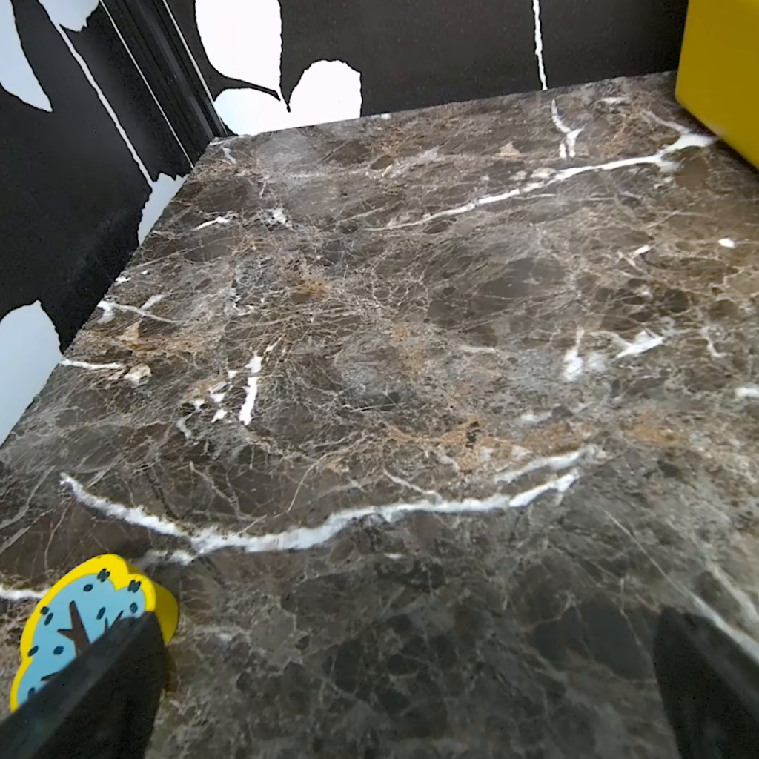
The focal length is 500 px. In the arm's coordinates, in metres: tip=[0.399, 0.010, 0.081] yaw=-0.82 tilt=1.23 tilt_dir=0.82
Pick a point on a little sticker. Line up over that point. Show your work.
Little sticker: at (76, 622)
Spot straight below the gripper: (457, 711)
Offset right in the picture ≈ -0.125 m
Offset up in the picture ≈ 0.025 m
Picture right, in the arm's axes = (cos(yaw), sin(yaw)) = (cos(-0.82), sin(-0.82)) = (0.682, -0.731)
Picture up, in the arm's axes = (-sin(yaw), cos(yaw)) = (0.731, 0.682)
Move = offset right × picture right + offset up × picture up = -0.125 × (0.682, -0.731) + 0.025 × (0.731, 0.682) = (-0.067, 0.108) m
Target = tip + move = (0.399, 0.010) + (-0.067, 0.108) = (0.332, 0.118) m
Distance to move = √((-0.067)² + 0.108²) = 0.127 m
Lined up before moving (within 0.02 m)? 0.127 ≥ 0.02, so no
